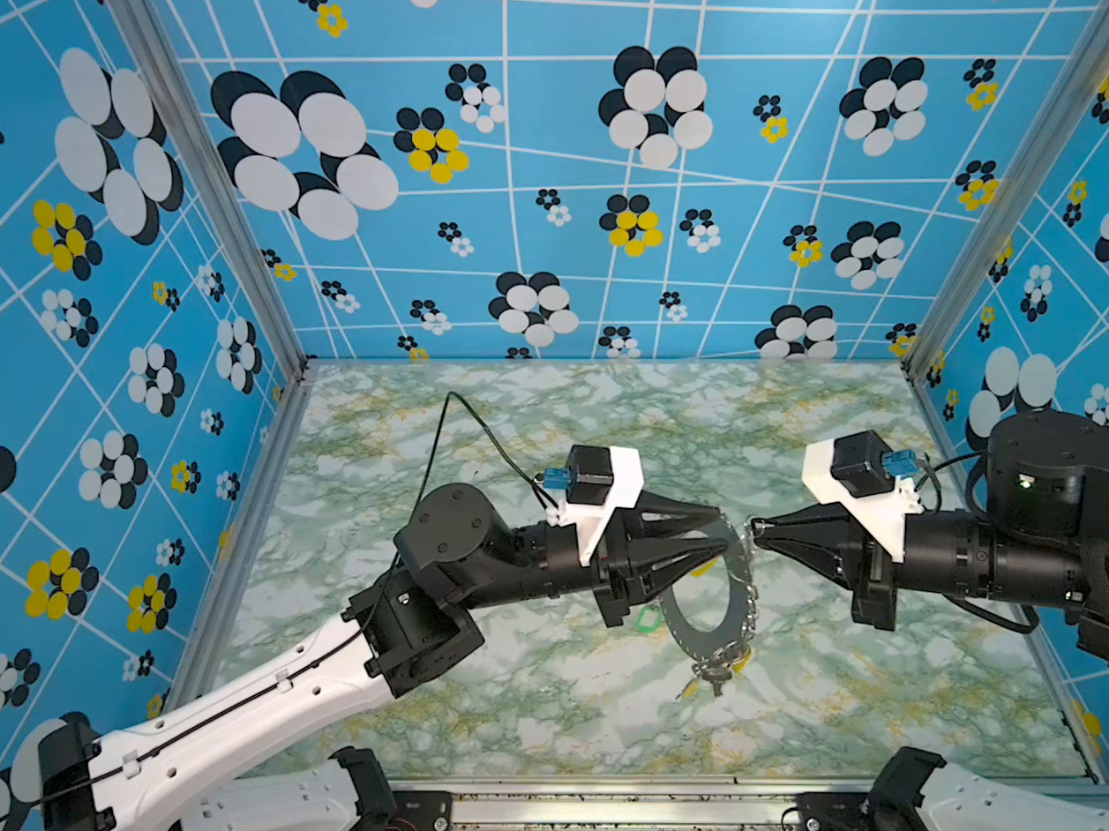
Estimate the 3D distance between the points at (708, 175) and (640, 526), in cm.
66.1
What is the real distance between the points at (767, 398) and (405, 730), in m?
0.794
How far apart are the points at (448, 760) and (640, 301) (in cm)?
77.6
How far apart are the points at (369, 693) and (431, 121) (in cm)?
77.1
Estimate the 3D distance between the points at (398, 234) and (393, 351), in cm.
26.5
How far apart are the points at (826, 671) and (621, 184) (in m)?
0.756
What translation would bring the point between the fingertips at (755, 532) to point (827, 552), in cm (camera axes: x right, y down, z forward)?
3.5, 0.5, -5.3
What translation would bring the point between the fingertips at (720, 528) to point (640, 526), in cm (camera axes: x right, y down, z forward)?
-5.6, 0.3, 3.2
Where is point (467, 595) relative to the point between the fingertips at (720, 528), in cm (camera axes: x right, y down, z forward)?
-19.2, 5.0, -0.2
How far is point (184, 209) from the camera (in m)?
0.925
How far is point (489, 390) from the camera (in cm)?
118.8
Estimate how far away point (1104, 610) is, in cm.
35.9
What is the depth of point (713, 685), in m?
0.553
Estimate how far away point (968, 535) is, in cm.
41.7
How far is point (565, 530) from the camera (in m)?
0.468
